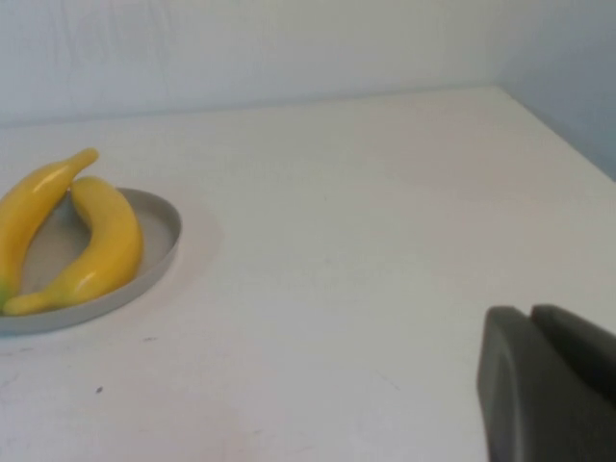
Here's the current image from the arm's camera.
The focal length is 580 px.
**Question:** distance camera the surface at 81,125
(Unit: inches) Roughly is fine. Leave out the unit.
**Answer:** 31

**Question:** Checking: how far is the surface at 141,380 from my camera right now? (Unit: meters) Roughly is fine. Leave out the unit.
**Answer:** 0.36

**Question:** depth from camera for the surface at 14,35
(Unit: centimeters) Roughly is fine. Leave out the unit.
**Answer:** 68

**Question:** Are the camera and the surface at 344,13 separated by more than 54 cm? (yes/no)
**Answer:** yes

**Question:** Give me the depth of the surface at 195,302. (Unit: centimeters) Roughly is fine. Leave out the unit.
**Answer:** 43

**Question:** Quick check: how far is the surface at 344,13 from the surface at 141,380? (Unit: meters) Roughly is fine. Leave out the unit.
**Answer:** 0.56

